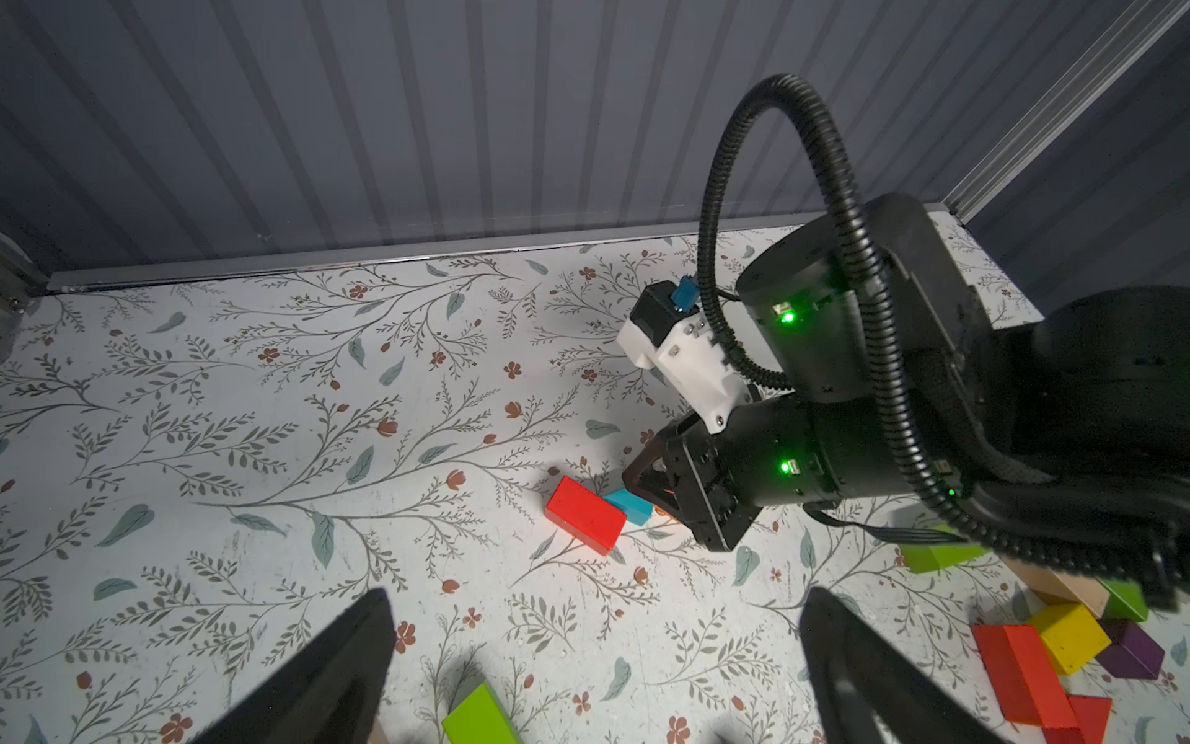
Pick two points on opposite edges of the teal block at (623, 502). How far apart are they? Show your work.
True size ≈ 3.5 cm
Edges: (609, 494), (649, 518)
Size in the image = sqrt((649 - 609)^2 + (518 - 494)^2) = 47 px
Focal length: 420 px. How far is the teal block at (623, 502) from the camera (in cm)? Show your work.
Depth = focal length * true size / size in the image = 420 * 3.5 / 47 = 31.3 cm
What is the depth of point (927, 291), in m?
0.140
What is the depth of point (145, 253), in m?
0.412
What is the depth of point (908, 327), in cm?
14.7
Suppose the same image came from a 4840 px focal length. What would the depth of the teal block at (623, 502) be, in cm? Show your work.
Depth = focal length * true size / size in the image = 4840 * 3.5 / 47 = 360.4 cm
